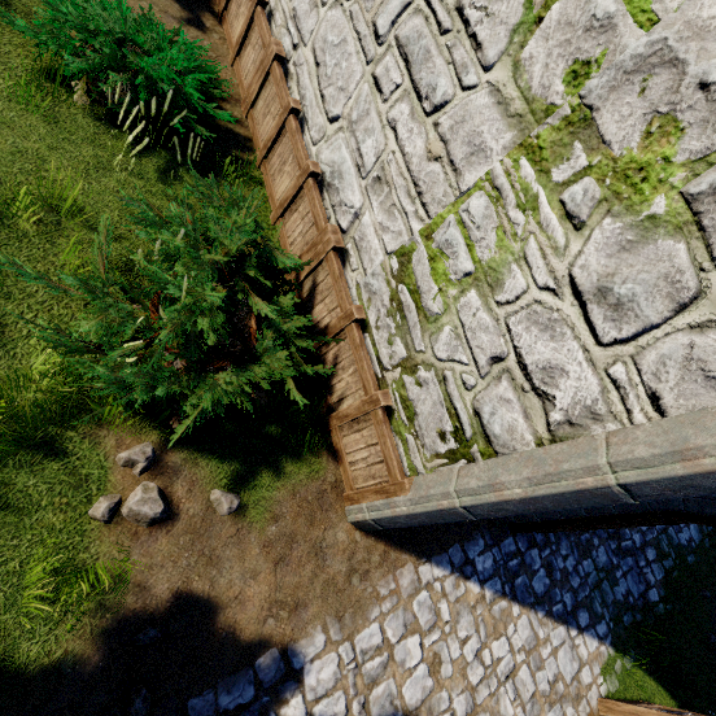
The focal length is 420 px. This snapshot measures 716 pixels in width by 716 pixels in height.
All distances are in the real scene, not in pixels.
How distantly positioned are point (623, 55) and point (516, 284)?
1597 mm

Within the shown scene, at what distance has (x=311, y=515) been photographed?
4.71 meters

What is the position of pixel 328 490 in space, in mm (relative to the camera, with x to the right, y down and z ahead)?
(-336, 1559, 4932)

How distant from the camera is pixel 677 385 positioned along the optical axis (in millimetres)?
2505

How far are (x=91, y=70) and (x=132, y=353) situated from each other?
387cm

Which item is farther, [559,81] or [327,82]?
[327,82]

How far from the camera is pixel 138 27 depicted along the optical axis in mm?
5050

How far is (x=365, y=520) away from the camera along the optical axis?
4.69 meters

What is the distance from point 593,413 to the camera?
2904 mm

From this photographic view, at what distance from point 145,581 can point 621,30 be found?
5.48 metres

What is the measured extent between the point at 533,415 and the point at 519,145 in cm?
213

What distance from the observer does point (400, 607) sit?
4.91 metres

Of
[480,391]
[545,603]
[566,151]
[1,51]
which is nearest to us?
[566,151]

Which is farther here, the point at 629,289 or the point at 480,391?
the point at 480,391

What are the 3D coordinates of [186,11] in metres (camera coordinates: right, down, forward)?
(-2.71, -5.49, 6.55)

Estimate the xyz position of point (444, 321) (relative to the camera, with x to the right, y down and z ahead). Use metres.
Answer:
(0.82, -0.35, 3.89)

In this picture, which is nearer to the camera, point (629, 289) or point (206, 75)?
point (629, 289)

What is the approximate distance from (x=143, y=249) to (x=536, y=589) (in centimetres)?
716

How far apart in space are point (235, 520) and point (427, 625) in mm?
2719

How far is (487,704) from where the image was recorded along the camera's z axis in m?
5.10

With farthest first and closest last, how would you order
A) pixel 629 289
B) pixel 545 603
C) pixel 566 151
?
pixel 545 603 > pixel 566 151 > pixel 629 289

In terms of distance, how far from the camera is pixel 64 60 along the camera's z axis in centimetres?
473

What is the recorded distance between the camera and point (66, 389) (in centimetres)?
364
